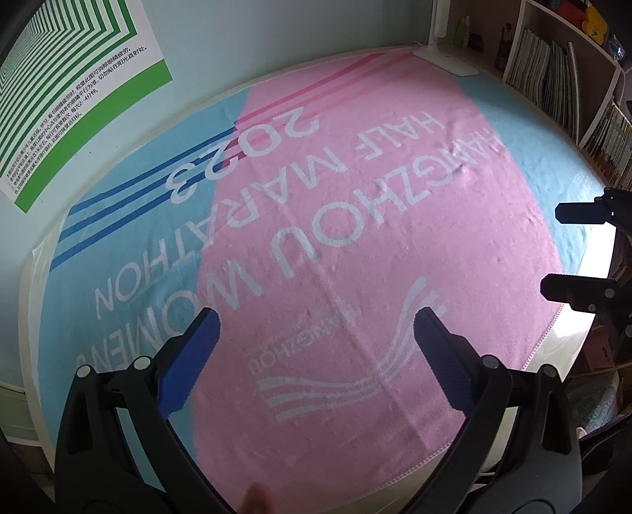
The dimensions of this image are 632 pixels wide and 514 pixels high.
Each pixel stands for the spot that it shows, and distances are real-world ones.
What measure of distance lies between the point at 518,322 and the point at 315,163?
274 millimetres

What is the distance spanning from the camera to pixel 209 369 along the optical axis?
0.578ft

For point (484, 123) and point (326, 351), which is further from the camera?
point (484, 123)

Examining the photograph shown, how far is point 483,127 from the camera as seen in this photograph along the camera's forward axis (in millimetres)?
282

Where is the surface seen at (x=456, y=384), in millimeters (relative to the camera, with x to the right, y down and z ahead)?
(49, 49, 66)

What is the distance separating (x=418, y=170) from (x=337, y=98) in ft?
0.597

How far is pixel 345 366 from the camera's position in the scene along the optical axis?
171 mm

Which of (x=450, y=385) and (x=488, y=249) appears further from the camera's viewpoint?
(x=488, y=249)

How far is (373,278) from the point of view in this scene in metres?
0.201

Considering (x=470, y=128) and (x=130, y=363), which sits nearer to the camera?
(x=130, y=363)

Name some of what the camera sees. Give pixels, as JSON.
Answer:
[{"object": "green striped poster", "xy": [59, 79]}]

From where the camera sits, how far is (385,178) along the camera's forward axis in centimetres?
24.6

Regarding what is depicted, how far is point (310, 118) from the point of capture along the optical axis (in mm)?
306

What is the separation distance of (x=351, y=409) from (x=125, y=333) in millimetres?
242

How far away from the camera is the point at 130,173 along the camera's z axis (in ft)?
1.012

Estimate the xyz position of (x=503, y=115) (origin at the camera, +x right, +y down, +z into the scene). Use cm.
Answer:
(34.4, -24.2, 30.0)

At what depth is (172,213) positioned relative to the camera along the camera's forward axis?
25.4 cm

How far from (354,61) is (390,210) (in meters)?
0.394
